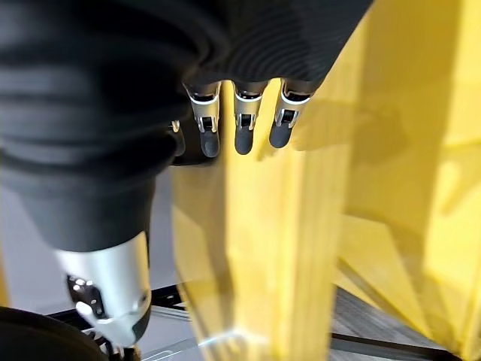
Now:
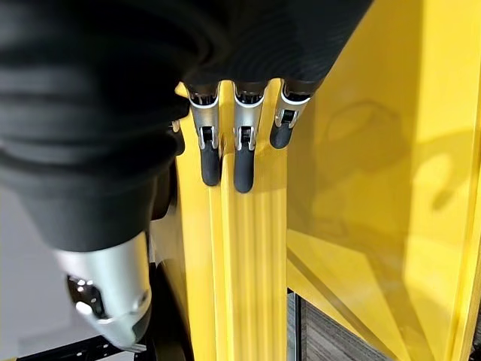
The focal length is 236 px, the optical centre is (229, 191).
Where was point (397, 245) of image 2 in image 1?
[421, 215]
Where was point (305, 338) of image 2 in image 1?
hidden
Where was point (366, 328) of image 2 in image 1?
[382, 297]
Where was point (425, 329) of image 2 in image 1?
[444, 294]
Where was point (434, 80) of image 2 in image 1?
[467, 50]
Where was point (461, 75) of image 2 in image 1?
out of view
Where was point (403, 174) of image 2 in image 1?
[432, 144]
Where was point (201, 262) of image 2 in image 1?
[252, 208]
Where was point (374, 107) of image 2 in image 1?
[405, 78]
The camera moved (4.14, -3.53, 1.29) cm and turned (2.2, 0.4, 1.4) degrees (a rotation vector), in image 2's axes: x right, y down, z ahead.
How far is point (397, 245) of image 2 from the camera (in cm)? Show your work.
Same point in image 1: (421, 215)
Lens distortion: small
Without the rotation = (421, 215) rotated by (-2.2, -0.4, -1.4) degrees = (420, 219)
Parallax in y = 219 - 245 = -26 px
Pixels from centre = 219 - 191 = 28 px
Depth = (focal length · move down - pixels from centre · move ahead) / parallax = (236 · (-3.53) - 28 · 1.29) / (-26) = (-833.08 - 36.12) / (-26) = -869.2 / (-26) = 33.4 cm
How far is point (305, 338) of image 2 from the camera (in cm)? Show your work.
Same point in image 1: hidden, so can't triangulate
Depth ≈ 90.8 cm
